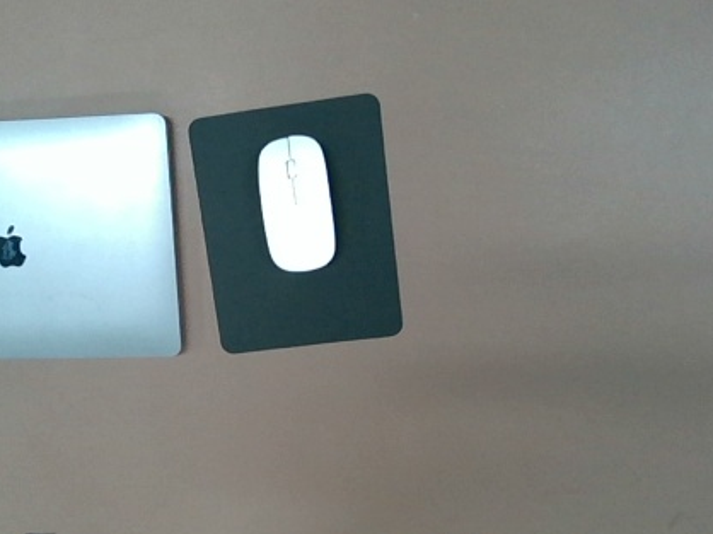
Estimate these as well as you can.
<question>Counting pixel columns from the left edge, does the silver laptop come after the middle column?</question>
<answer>no</answer>
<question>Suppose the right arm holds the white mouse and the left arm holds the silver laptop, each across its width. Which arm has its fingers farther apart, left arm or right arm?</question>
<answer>left arm</answer>
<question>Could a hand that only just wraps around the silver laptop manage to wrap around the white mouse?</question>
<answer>yes</answer>
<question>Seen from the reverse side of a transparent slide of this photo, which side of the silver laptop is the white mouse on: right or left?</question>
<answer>left</answer>
